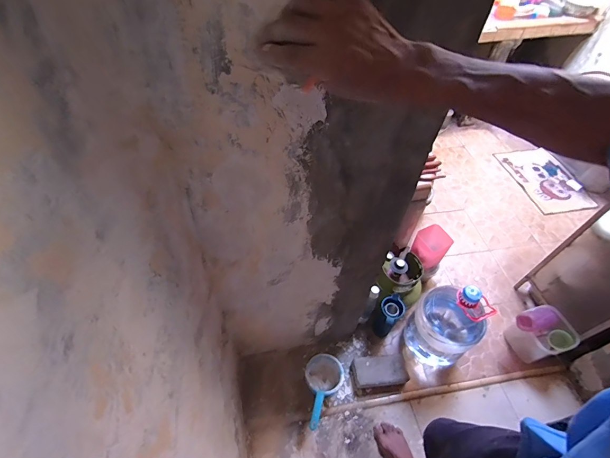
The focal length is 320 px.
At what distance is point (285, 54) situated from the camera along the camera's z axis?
1.007 feet

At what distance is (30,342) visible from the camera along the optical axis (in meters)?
0.200

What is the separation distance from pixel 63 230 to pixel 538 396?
5.605ft

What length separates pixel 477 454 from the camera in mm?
622

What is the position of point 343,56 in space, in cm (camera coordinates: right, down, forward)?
(3.3, -15.1, 28.3)

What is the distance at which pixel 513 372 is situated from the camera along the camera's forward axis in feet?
4.457

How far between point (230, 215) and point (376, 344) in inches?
42.18

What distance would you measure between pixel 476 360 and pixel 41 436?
1.558 metres

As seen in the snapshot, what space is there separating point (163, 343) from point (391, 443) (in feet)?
3.625

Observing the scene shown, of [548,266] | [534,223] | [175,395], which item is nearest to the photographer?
[175,395]

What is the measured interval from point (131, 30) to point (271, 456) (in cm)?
132.4

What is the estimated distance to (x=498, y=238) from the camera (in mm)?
1771

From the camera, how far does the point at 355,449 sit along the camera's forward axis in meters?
1.211

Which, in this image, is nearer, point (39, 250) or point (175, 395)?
point (39, 250)

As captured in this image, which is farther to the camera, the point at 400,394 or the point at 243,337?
the point at 400,394

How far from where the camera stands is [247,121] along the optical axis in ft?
1.646

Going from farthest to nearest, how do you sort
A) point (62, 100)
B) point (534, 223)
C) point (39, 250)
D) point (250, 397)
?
point (534, 223), point (250, 397), point (62, 100), point (39, 250)

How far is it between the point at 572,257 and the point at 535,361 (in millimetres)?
467

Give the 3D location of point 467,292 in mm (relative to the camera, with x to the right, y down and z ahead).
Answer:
(548, 212, 1089)

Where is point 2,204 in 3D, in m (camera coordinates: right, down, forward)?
(-0.179, -0.015, 0.191)

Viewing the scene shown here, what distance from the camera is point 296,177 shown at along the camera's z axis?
617mm

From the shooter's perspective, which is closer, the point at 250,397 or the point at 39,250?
the point at 39,250

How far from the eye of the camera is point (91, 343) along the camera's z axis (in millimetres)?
269
